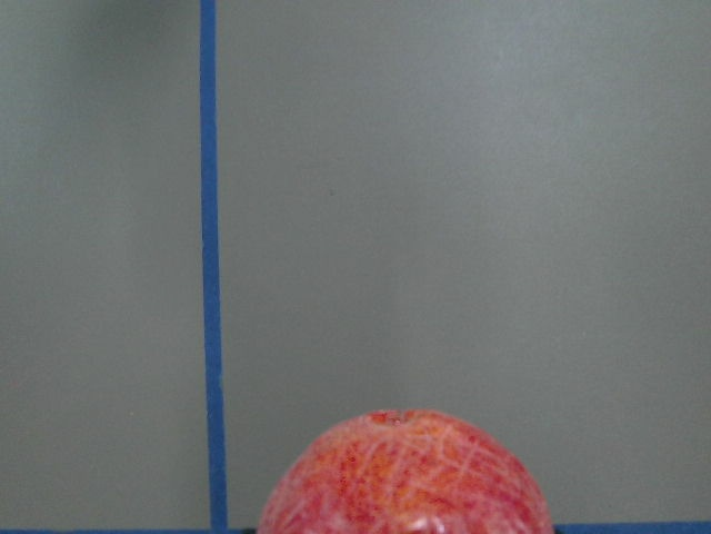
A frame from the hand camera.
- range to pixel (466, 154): 29.9cm.
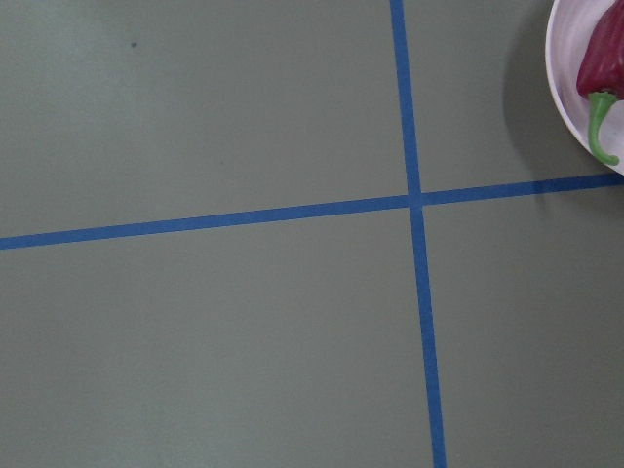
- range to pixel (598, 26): 32.4cm.
